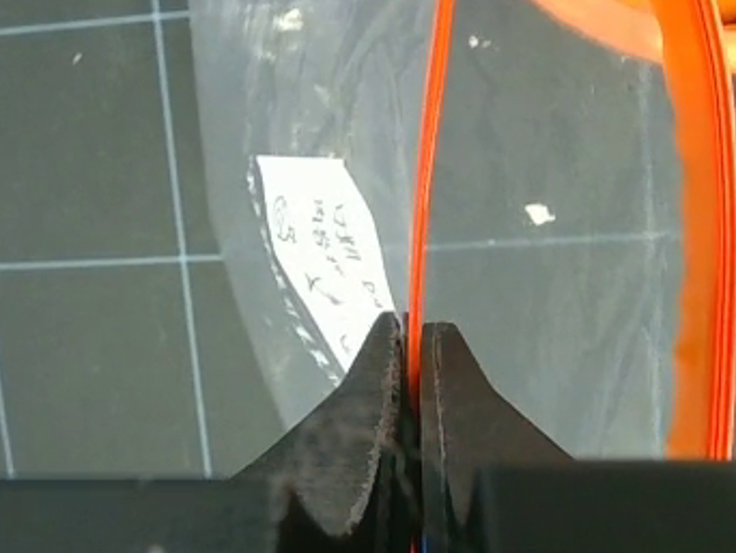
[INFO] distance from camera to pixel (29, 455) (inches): 17
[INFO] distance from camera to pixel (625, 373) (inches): 15
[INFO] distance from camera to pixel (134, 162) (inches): 15
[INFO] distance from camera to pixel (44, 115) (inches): 16
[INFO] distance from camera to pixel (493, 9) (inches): 14
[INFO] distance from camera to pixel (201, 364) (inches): 16
